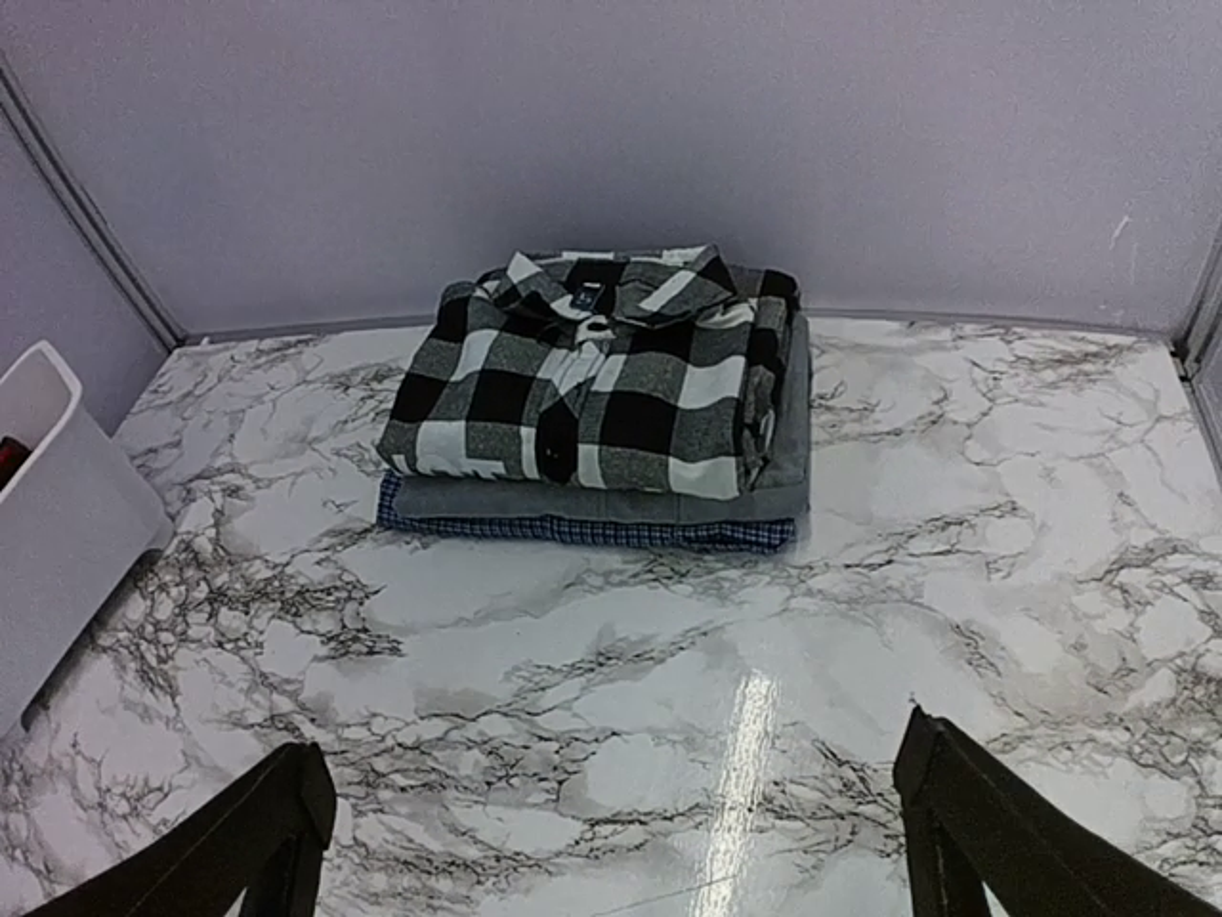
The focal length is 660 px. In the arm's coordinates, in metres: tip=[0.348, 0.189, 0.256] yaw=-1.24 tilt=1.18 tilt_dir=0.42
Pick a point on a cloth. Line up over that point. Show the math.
Cloth: pixel (604, 371)
Where the gripper would land: (707, 879)
Offset right in the image ~ -0.028 m
Offset up in the image ~ 0.264 m
Image right, in the arm's axes = (cos(yaw), sin(yaw)) = (cos(-1.24), sin(-1.24)) = (0.325, -0.946)
Image up, in the arm's axes = (-sin(yaw), cos(yaw)) = (0.946, 0.325)
Move = offset right * image right + offset up * image up = -0.028 * (0.325, -0.946) + 0.264 * (0.946, 0.325) = (0.241, 0.112) m
New position = tip + move = (0.348, 0.189) + (0.241, 0.112) = (0.589, 0.301) m
Length of the move = sqrt(0.241**2 + 0.112**2) = 0.266 m
Lined up before moving (within 0.02 m)? 0.266 >= 0.02, so no
